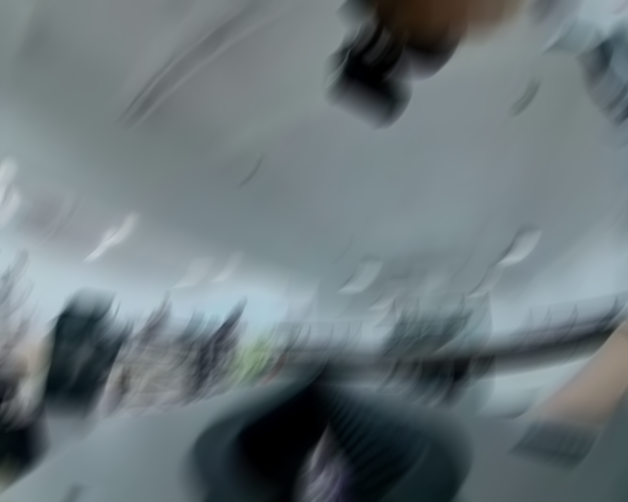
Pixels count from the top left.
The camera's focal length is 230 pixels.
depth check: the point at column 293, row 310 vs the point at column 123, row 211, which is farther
The point at column 293, row 310.
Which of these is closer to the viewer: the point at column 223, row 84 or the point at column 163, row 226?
The point at column 223, row 84.
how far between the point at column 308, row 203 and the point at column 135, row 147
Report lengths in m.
2.97 m.
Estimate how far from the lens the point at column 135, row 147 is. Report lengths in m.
2.26 m.
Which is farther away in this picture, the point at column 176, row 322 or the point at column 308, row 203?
The point at column 176, row 322.
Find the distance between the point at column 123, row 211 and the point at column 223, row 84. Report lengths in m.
1.84 m.
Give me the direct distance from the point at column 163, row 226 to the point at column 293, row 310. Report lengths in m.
3.69 m.
